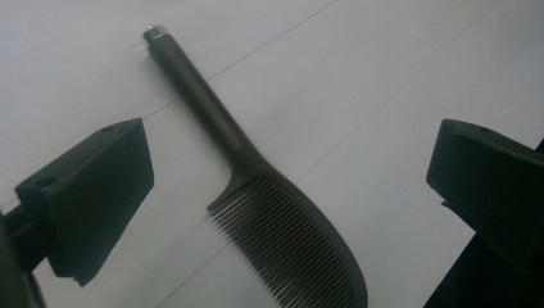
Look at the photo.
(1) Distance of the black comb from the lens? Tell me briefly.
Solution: Somewhere near 6.5 inches.
